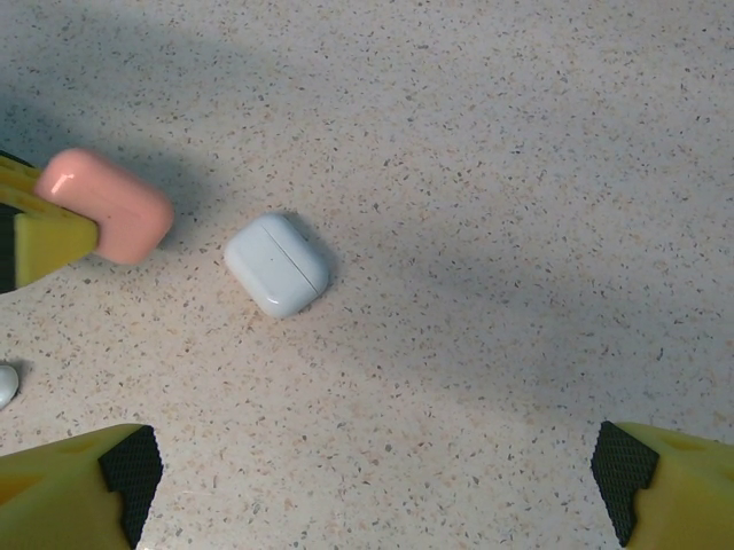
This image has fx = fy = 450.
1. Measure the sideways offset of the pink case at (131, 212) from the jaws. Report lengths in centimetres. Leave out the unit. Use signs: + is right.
-12.0
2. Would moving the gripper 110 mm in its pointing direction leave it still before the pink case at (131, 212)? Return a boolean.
true
